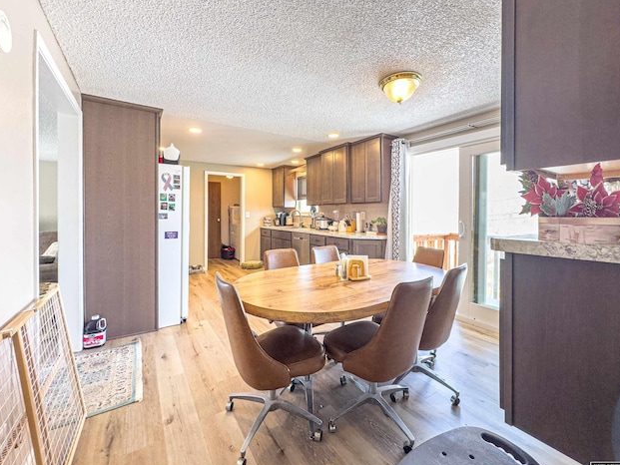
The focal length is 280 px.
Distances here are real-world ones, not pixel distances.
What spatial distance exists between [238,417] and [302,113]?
9.02 ft

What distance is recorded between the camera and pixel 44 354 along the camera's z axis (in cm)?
139

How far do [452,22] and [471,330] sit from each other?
2731 mm

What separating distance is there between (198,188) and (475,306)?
526cm

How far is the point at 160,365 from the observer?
2210mm

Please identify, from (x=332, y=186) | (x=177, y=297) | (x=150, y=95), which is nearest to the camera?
(x=150, y=95)

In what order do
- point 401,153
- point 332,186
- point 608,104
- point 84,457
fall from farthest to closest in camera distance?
1. point 332,186
2. point 401,153
3. point 84,457
4. point 608,104

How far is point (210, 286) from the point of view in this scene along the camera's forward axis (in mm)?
4558

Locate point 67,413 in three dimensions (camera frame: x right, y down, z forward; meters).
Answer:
(-1.30, 0.97, 1.48)

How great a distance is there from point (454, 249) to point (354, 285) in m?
2.89

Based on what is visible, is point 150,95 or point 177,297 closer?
point 150,95

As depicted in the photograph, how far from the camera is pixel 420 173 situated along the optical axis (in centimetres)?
394

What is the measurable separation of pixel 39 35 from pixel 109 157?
1.32 m

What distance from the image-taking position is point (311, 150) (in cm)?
487

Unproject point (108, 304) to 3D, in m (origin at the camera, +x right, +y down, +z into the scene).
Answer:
(-1.92, 0.69, 2.63)

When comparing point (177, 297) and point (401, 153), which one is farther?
point (401, 153)

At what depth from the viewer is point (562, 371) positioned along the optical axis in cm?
77

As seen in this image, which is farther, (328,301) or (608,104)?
(328,301)

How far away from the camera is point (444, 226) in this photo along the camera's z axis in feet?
13.6

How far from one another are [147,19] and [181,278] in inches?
92.0

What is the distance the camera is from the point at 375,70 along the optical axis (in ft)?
6.77

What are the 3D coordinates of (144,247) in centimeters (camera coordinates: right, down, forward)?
(-166, 15, 276)

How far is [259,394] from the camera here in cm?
185
